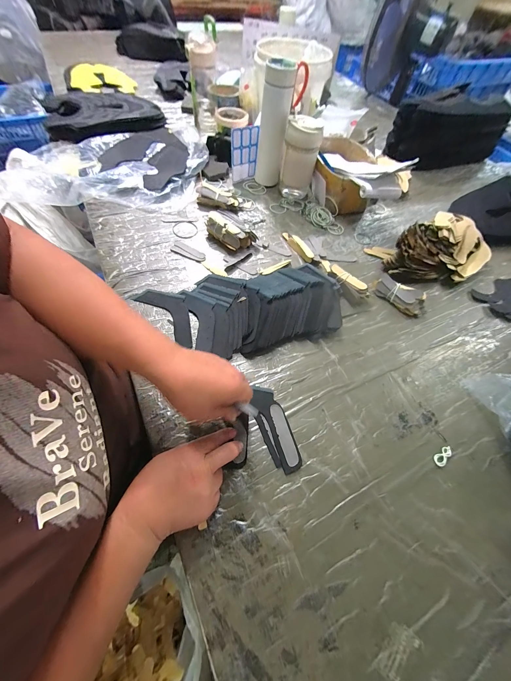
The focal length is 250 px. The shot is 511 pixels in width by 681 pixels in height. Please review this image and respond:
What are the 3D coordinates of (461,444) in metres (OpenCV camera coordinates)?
(0.295, 0.149, 0.359)

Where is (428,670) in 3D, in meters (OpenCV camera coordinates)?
(0.169, 0.321, 0.245)

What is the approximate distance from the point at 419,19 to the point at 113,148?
3.602ft

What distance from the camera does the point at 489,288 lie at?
1.742 ft

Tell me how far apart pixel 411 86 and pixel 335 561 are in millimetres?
1681

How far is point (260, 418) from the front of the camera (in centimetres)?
35.7

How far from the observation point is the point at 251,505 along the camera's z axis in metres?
0.304

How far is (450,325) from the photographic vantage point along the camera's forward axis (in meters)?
0.476

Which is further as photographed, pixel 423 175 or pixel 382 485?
pixel 423 175

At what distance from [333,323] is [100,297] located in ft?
1.120

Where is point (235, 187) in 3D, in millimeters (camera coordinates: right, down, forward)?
(-54, -413, 679)

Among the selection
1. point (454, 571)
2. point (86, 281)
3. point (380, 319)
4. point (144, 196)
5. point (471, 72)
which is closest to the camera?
point (86, 281)

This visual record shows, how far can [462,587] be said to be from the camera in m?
0.276

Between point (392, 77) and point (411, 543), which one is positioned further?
point (392, 77)

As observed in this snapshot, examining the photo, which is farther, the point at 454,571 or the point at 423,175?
the point at 423,175

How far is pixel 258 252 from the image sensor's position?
54.5cm

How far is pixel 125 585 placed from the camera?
0.241 meters

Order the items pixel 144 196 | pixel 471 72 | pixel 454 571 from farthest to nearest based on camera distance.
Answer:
pixel 471 72
pixel 144 196
pixel 454 571

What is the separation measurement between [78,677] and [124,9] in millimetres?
2218

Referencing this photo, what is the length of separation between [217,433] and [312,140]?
622mm

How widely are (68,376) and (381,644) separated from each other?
1.310 ft

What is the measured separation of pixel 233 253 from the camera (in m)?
0.543

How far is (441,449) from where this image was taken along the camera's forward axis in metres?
0.351
